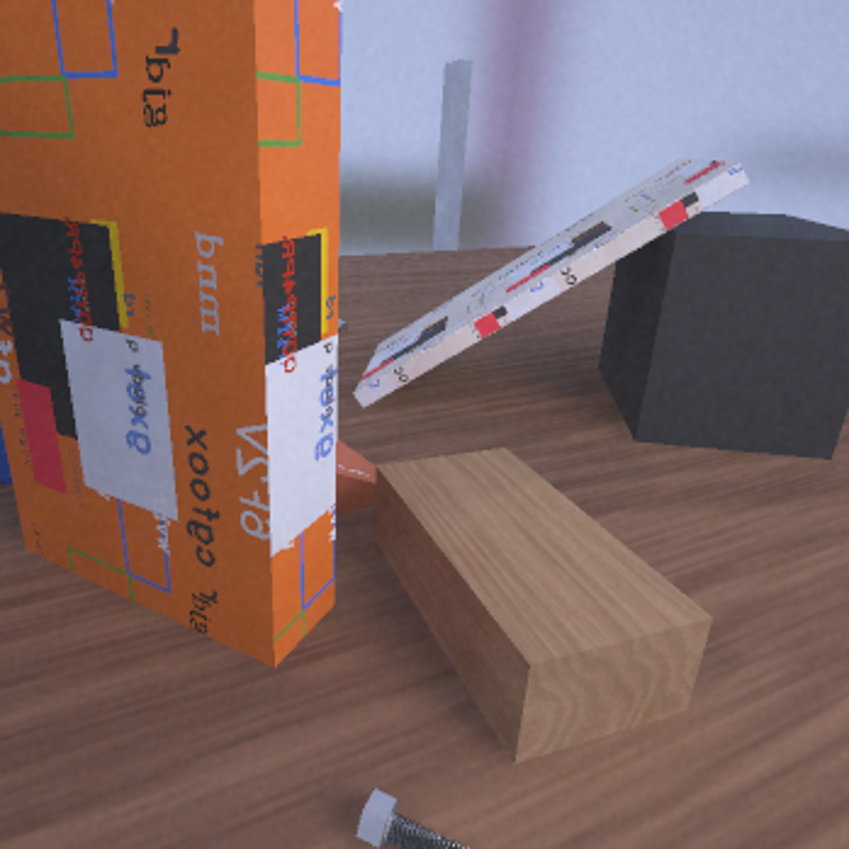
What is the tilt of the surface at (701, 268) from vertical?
Around 0°
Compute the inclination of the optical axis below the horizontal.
Around 24°
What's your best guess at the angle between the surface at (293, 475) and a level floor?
Around 90°
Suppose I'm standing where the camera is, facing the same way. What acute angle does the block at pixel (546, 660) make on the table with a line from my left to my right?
Around 66°
